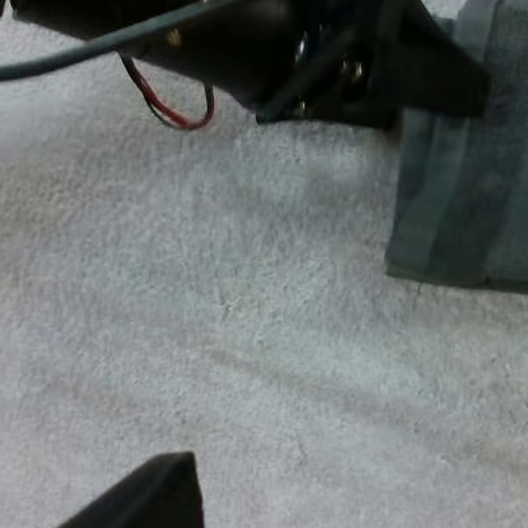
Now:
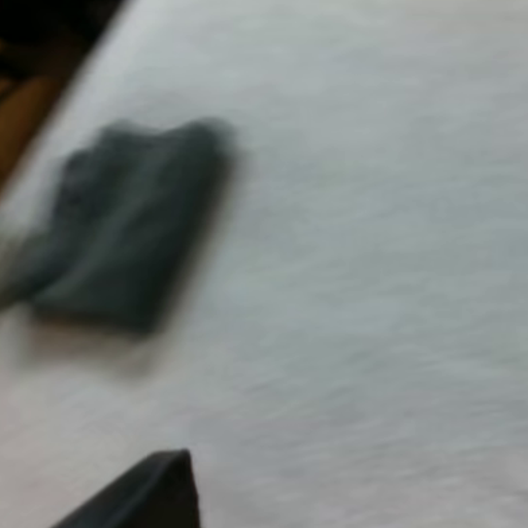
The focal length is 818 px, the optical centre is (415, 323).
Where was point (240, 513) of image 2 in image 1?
[134, 296]
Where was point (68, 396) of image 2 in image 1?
out of view
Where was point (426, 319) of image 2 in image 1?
hidden
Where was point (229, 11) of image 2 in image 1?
out of view
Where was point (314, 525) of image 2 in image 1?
[211, 301]
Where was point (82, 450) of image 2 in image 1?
out of view
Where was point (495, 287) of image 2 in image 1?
hidden
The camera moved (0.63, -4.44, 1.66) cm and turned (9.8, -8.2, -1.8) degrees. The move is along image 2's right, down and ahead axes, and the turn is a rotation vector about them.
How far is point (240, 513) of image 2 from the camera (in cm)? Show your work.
In image 1: (134, 296)
Lens distortion: small
With the camera's turn undone = (134, 296) rotated by (-9.8, 8.2, 1.8) degrees = (257, 428)
Parallax in y = 428 - 513 = -85 px
Pixels from centre = 428 - 323 = 105 px
Depth = (focal length × move down - pixels from centre × move ahead) / parallax = (818 × (-4.44) - 105 × 1.66) / (-85) = (-3631.92 - 174.3) / (-85) = -3806.22 / (-85) = 44.8 cm
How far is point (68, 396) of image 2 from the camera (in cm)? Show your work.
In image 1: out of view, so can't triangulate
Depth by eye ≈ 54.3 cm
